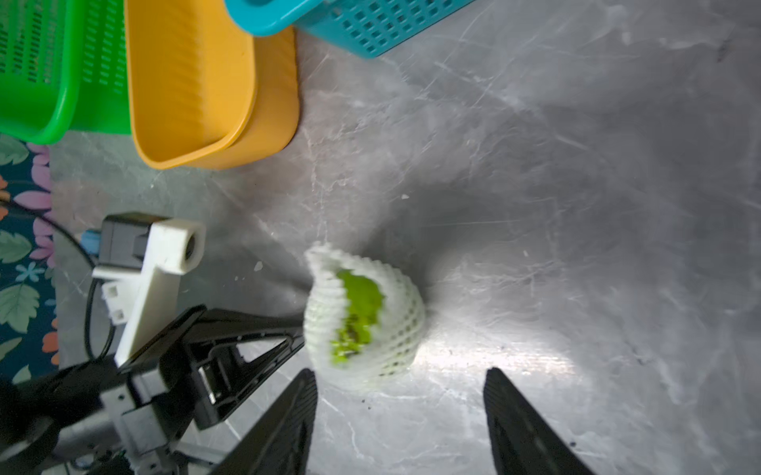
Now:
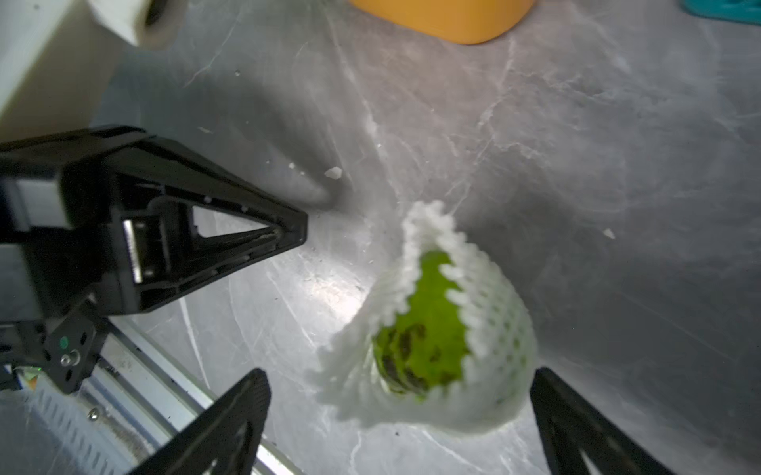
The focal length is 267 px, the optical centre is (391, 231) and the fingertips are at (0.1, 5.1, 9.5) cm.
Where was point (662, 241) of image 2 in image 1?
[431, 181]
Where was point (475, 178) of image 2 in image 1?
[326, 215]
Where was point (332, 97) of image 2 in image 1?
[237, 224]
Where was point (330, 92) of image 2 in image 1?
[235, 222]
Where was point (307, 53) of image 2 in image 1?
[214, 208]
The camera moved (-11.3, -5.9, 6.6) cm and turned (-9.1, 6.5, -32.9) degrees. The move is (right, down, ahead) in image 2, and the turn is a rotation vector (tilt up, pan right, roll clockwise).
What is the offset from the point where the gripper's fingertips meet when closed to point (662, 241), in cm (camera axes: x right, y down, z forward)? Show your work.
Match in image 1: (431, 181)
Lens distortion: small
With the camera's turn undone = (431, 181) rotated by (9.1, -6.5, 32.9) degrees = (436, 161)
Parallax in x = 436 − 662 = -226 px
Pixels from centre = 436 − 391 = 45 px
Depth = (focal length × move right − pixels from centre × move ahead) ÷ parallax = (267 × (-11.3) − 45 × 6.6) ÷ (-226) = (-3017.1 − 297) ÷ (-226) = -3314.1 ÷ (-226) = 14.7 cm
Right of the camera = (x − centre x) × depth ÷ focal length = (662 − 391) × 14.7 ÷ 267 = 14.9 cm
Down from the camera = (y − centre y) × depth ÷ focal length = (241 − 231) × 14.7 ÷ 267 = 0.6 cm
Offset = (right, down, depth) − fingertips = (14.9, 0.6, 14.7) − (0.1, 5.1, 9.5) = (14.8, -4.5, 5.2) cm
Between the fingers? no
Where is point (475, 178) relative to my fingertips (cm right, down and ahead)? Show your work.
Match in image 1: (326, 215)
Lens distortion: small
With the camera's turn undone = (326, 215) rotated by (9.1, -6.5, 32.9) degrees = (325, 129)
Parallax in x = 325 − 475 = -150 px
Pixels from centre = 325 − 391 = -66 px
Depth = (focal length × move right − pixels from centre × move ahead) ÷ parallax = (267 × (-11.3) − (-66) × 6.6) ÷ (-150) = (-3017.1 − (-435.6)) ÷ (-150) = -2581.5 ÷ (-150) = 17.2 cm
Right of the camera ≈ 5.4 cm
Down from the camera ≈ -3.2 cm
Offset = (right, down, depth) − fingertips = (5.4, -3.2, 17.2) − (0.1, 5.1, 9.5) = (5.3, -8.3, 7.7) cm
Between the fingers? no
